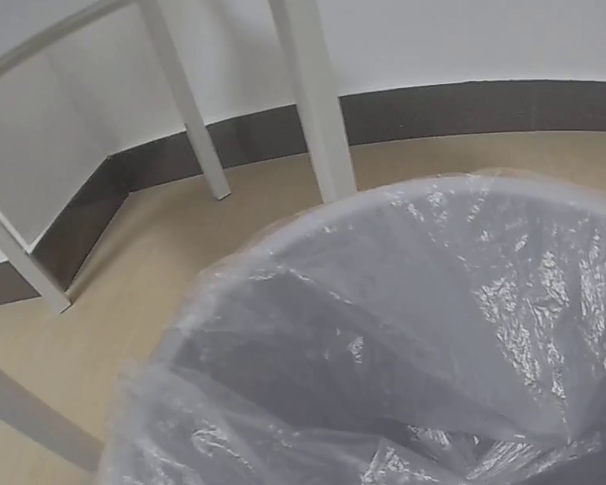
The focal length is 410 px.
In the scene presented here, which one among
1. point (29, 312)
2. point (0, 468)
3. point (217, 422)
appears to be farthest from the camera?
point (29, 312)

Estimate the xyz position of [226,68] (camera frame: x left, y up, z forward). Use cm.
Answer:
(13.0, 30.1, 71.1)

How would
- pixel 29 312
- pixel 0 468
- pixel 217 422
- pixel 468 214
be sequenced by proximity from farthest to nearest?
pixel 29 312 → pixel 0 468 → pixel 468 214 → pixel 217 422

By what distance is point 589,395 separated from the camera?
137 millimetres

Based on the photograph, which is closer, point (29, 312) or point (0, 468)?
point (0, 468)

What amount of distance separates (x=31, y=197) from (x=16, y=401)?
48.6 cm

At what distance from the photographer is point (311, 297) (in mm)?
173

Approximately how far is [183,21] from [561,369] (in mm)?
736

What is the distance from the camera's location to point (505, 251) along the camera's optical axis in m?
0.153

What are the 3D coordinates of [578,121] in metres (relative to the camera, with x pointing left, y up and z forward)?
(-0.476, 0.246, 0.654)

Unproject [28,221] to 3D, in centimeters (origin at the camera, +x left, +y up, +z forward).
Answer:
(45.3, 6.0, 63.2)

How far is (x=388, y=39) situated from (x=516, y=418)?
0.635 metres

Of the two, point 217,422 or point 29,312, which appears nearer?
point 217,422

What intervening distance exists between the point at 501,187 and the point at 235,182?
25.64 inches

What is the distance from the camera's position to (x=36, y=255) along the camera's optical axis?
2.058 ft

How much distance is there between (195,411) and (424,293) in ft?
0.338

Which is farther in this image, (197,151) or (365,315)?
(197,151)

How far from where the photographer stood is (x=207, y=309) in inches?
6.09

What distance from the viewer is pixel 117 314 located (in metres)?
0.578

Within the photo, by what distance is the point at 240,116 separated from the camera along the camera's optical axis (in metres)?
0.761

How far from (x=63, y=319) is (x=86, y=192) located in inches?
10.53

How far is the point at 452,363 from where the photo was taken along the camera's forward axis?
172mm

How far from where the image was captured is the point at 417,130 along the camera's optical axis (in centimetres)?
72.7
